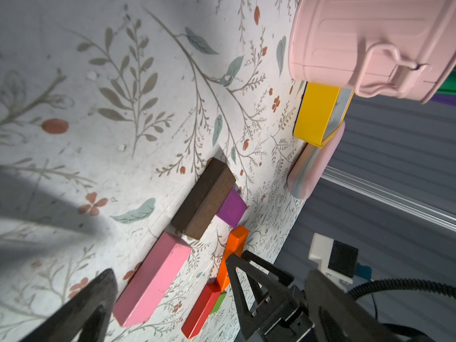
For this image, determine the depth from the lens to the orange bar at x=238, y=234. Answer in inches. Approximately 9.9 in.
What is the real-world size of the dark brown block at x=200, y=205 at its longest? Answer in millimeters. Approximately 58 mm.
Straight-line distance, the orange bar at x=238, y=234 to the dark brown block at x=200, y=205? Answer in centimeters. Approximately 12.9 cm.
